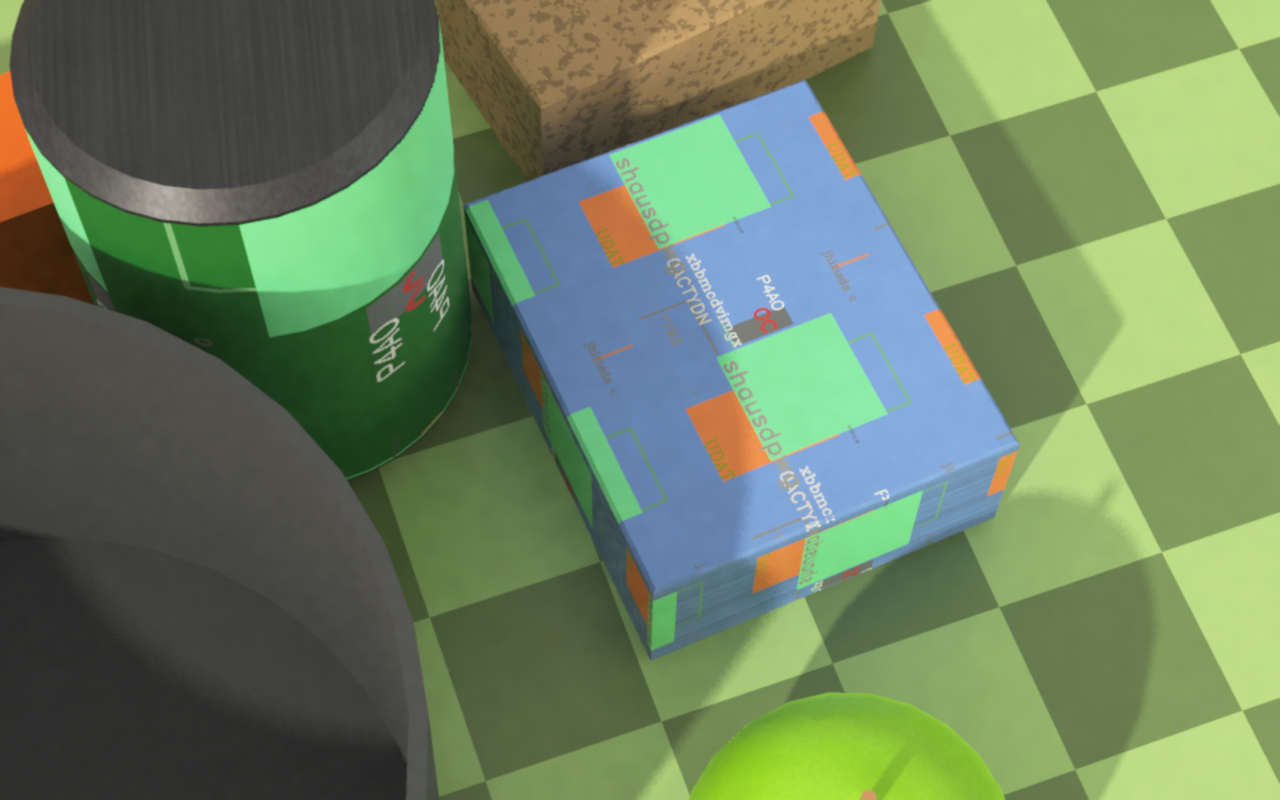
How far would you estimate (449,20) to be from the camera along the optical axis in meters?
0.50

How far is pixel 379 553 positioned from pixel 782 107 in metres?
0.16

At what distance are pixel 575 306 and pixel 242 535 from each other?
79 mm

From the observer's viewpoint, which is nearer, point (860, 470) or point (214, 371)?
point (214, 371)

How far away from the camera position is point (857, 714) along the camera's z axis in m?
0.40

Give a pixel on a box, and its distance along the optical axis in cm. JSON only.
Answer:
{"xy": [735, 366], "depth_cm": 44.8}

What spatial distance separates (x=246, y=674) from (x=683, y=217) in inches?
4.96

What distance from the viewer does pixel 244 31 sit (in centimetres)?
39.2

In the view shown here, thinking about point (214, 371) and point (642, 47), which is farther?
point (642, 47)

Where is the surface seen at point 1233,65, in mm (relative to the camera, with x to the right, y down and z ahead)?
(136, -77, 526)

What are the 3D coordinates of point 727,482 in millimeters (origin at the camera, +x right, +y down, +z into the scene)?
(17, 16, 436)

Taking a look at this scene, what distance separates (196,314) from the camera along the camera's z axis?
40.6 centimetres

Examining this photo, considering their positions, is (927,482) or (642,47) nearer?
(927,482)

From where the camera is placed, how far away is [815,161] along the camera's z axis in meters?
0.47

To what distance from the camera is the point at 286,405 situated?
1.430 ft

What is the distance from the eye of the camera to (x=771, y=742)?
0.40 metres

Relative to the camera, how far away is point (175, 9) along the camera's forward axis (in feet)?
1.29

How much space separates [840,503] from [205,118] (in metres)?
0.14
